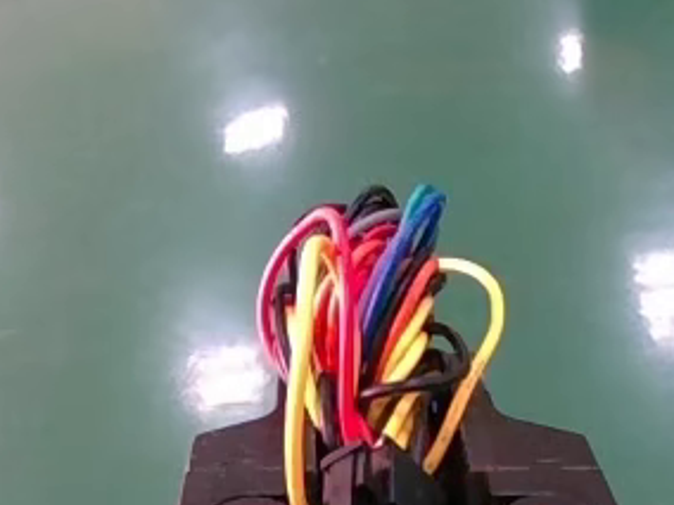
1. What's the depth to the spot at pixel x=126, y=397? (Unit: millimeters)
1498 mm
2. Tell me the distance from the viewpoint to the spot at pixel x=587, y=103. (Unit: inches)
66.1 in
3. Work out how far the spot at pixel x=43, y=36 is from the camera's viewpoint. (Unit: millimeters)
2395 mm
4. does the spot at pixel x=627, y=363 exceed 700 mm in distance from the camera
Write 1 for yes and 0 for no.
1
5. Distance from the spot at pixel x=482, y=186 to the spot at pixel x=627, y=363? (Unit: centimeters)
41.9 cm
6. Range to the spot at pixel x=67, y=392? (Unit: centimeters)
154.2 cm
